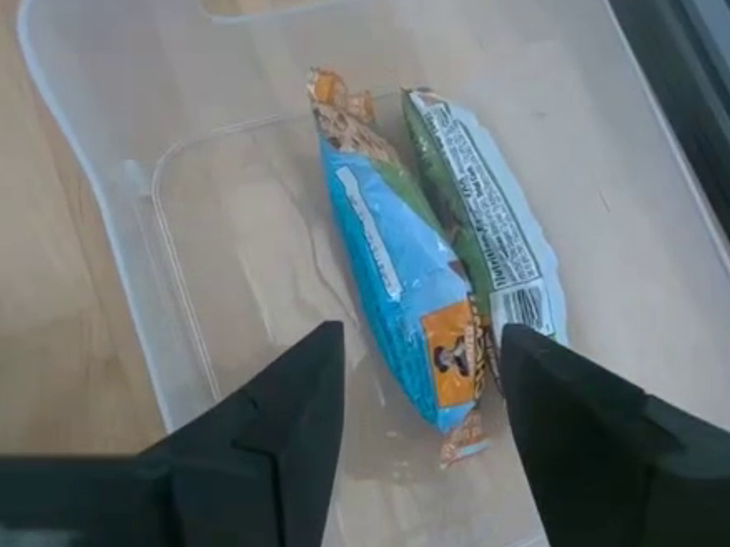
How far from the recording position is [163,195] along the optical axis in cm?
18.8

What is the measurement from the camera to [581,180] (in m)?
0.221

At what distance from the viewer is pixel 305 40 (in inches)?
8.37

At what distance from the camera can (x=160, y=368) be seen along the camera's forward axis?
0.575ft

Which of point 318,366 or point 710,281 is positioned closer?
point 318,366

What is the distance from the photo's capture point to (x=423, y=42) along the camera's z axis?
0.223 metres

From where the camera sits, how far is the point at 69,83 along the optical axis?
191 mm

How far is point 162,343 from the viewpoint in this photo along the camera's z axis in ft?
0.581

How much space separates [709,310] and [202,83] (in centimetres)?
21.8

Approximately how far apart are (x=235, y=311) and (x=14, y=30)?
12.8 centimetres

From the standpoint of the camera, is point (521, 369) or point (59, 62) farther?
point (59, 62)

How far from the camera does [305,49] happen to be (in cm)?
21.2

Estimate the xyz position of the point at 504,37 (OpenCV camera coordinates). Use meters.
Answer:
(0.060, -0.102, 0.231)

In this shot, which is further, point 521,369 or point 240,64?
point 240,64

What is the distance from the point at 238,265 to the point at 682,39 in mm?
215

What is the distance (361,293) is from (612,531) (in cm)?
11.8

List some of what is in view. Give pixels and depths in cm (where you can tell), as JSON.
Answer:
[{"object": "clear bin", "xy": [90, 125]}, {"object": "bright blue bar", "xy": [396, 290], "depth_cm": 16.8}]

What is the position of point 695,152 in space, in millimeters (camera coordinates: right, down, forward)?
(143, -53, 231)
